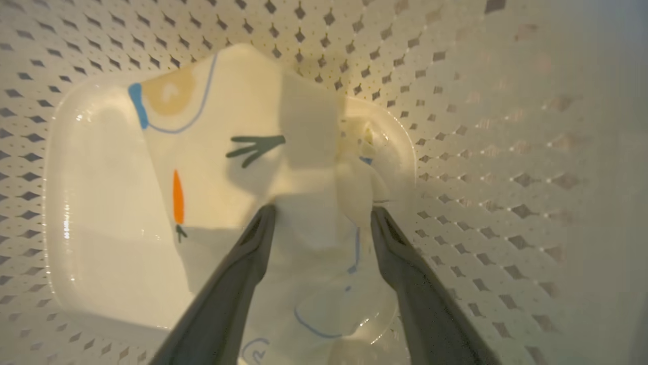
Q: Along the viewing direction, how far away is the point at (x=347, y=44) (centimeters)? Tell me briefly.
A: 11.4 cm.
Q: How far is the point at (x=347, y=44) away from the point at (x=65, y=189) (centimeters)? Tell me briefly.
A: ~21.8 cm
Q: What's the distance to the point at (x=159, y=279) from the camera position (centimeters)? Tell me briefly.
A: Approximately 18.2 cm.
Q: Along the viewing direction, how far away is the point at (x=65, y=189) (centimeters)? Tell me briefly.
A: About 17.0 cm.
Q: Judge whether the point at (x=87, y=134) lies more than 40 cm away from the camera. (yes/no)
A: no
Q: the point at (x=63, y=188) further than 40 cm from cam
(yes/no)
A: no
